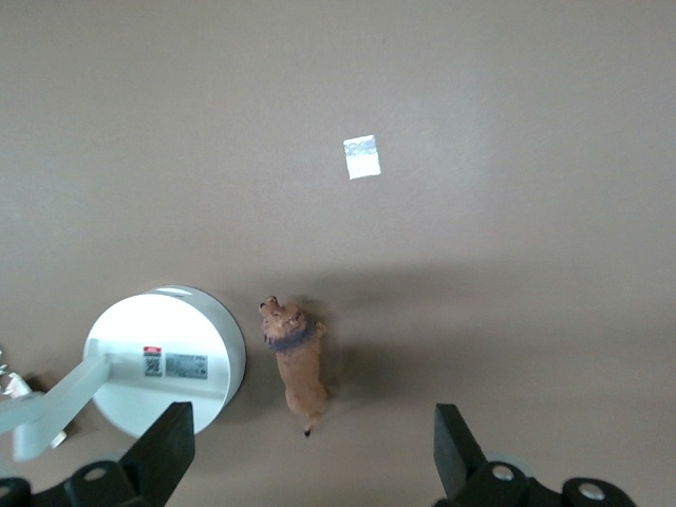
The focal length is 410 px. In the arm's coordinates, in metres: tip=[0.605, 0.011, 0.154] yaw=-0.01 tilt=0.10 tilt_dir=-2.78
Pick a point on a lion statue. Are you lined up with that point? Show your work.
Lion statue: at (297, 364)
Where the gripper would land: (347, 310)
Error right in the image: about -0.030 m
Error up in the image: about -0.024 m
Image right, in the arm's axes = (cos(yaw), sin(yaw)) = (cos(-0.01), sin(-0.01)) = (1.000, -0.010)
Image up, in the arm's axes = (-sin(yaw), cos(yaw)) = (0.010, 1.000)
Move = error right * image right + error up * image up = -0.030 * (1.000, -0.010) + (-0.024) * (0.010, 1.000) = (-0.030, -0.024) m
Goal = tip + move = (0.605, 0.011) + (-0.030, -0.024) = (0.575, -0.013) m
Length of the move = sqrt((-0.030)^2 + (-0.024)^2) = 0.038 m
Lined up (within 0.02 m)? 0.038 >= 0.02, so no
